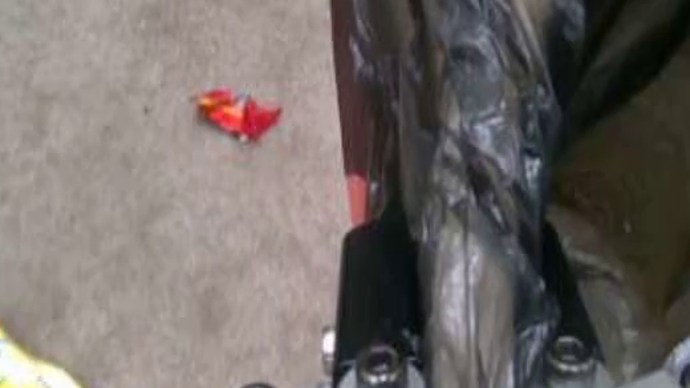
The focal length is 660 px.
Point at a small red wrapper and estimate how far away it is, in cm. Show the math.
Location: (226, 108)
Endpoints: (196, 100), (269, 127)
Size in the image = √((269 - 196)² + (127 - 100)²) = 78 px
True size ≈ 6.5 cm
Depth = focal length × true size / size in the image = 660 × 6.5 / 78 = 55.0 cm
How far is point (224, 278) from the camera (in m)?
0.499
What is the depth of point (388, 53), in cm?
14.3
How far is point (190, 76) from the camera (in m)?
0.596
